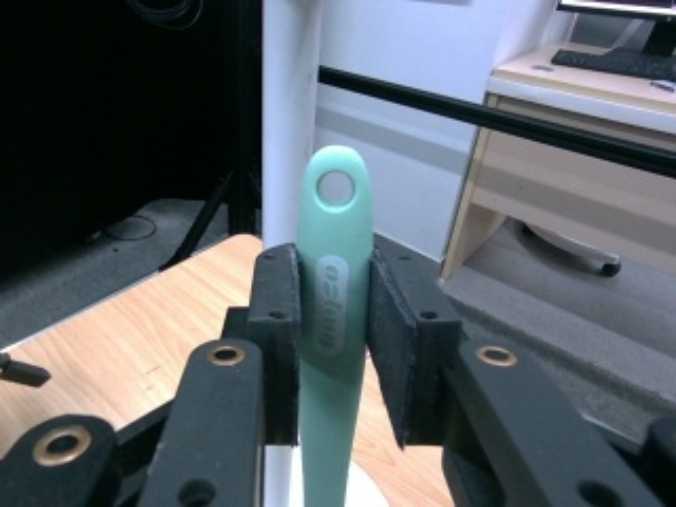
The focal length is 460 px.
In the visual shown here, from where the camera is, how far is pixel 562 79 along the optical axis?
123.3 cm

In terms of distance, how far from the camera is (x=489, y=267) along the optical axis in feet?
5.860

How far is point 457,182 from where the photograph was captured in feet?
4.878

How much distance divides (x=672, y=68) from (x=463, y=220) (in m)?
0.663

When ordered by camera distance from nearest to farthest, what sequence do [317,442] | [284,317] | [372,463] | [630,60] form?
[284,317] → [317,442] → [372,463] → [630,60]

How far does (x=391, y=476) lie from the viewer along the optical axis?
44.0cm

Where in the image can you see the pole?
(290,127)

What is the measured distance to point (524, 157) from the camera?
137.6cm

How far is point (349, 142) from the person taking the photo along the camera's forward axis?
1660 millimetres

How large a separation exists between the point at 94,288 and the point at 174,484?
160.2 centimetres

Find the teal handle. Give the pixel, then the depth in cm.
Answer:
[332, 307], 10.7 cm

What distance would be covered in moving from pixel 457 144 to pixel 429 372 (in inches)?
56.78

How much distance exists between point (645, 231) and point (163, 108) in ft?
4.929

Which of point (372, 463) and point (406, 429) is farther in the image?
point (372, 463)

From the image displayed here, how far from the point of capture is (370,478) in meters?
0.435

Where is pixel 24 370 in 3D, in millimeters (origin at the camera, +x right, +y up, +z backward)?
(-303, -114, -414)

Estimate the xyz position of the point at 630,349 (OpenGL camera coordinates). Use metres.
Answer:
(0.888, -0.294, -1.488)

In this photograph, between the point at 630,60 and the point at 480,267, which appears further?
the point at 480,267

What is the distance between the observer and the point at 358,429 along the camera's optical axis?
477 mm
